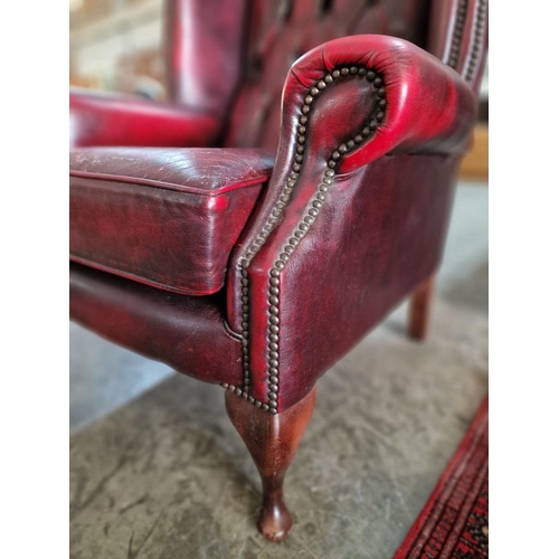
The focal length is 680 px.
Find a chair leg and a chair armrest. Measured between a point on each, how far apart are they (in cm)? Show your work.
Chair leg: pixel (271, 453), depth ≈ 94.8 cm
Chair armrest: pixel (346, 207), depth ≈ 93.0 cm
Gap across the image ≈ 35.7 cm
Depth gap = 94.8 - 93.0 = 1.8 cm
Total distance = √(gap across the image² + depth gap²) = √(35.7² + 1.8²) = 35.7 cm
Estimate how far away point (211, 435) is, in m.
1.266
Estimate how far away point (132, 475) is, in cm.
115.4
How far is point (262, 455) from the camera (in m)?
0.955
